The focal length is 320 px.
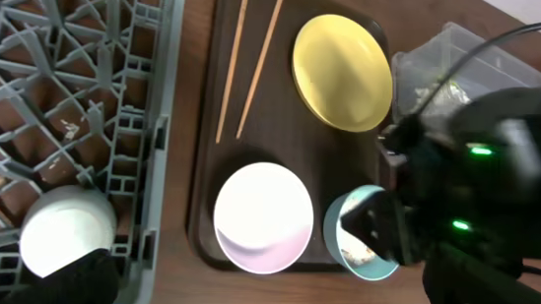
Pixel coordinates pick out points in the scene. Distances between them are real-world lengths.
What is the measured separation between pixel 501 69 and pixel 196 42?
0.531 m

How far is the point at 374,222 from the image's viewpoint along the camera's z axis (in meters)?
0.306

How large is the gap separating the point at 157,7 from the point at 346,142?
1.022 ft

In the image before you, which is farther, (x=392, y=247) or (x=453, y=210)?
(x=392, y=247)

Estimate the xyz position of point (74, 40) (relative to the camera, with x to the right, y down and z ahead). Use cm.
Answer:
(-20.3, -11.5, 32.4)

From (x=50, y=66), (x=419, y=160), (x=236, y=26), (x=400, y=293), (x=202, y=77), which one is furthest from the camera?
(x=400, y=293)

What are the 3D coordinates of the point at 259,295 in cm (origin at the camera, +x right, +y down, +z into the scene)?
(-1.3, 17.2, 38.3)

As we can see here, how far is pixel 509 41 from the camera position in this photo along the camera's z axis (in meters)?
0.745

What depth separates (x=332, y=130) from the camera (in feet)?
1.546

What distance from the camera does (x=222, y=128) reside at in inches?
15.57

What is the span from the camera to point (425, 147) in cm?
26.4

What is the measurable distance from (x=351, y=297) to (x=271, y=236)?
0.153 m

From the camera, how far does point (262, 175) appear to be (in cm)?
37.5

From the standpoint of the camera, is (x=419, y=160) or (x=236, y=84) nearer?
(x=419, y=160)

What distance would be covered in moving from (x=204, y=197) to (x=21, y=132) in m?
0.192

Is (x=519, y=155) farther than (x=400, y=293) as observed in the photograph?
No

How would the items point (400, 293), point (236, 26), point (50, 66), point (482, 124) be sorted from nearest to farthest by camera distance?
point (482, 124)
point (50, 66)
point (236, 26)
point (400, 293)

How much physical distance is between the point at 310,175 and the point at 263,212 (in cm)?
9.1

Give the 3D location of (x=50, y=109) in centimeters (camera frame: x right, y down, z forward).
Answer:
(-22.3, -4.3, 31.7)

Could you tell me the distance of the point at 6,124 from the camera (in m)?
0.299

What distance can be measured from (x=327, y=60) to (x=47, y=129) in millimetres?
372

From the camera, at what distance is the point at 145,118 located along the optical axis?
0.338 metres

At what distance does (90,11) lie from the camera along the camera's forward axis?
0.339 m
